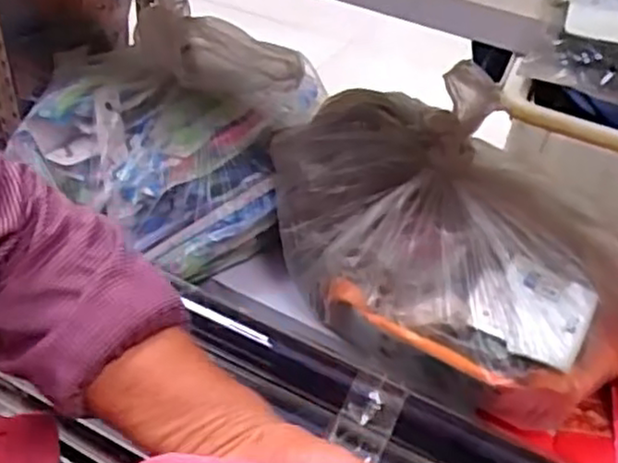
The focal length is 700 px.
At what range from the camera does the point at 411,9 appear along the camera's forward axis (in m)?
0.57

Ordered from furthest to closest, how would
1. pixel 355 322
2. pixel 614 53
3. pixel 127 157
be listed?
pixel 127 157, pixel 355 322, pixel 614 53

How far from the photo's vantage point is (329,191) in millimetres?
796

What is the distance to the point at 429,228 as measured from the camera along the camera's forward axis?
2.380 ft

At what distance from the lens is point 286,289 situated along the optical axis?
2.983ft

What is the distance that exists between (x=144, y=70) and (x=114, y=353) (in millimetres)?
631

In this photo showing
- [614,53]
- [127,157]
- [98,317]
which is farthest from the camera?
[127,157]

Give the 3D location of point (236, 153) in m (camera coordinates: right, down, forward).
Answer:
(-0.092, -0.098, 0.877)

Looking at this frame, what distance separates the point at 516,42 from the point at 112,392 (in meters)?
0.39

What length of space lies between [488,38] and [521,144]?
1.173 feet

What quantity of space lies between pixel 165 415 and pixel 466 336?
415mm

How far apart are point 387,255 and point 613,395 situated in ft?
0.95

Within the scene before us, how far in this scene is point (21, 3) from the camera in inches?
39.31

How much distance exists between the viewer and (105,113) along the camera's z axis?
849 mm

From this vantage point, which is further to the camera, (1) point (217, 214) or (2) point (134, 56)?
(2) point (134, 56)

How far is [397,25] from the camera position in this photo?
1644 mm

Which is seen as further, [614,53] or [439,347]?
[439,347]

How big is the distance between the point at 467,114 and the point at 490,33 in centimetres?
22.1

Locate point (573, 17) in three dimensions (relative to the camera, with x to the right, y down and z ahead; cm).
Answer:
(18.6, -15.1, 49.6)

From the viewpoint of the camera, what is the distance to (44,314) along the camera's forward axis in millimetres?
349

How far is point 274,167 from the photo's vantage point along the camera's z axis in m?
0.85

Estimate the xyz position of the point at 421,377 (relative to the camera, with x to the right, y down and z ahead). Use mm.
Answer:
(121, 158, 755)

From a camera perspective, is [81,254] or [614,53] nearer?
[81,254]
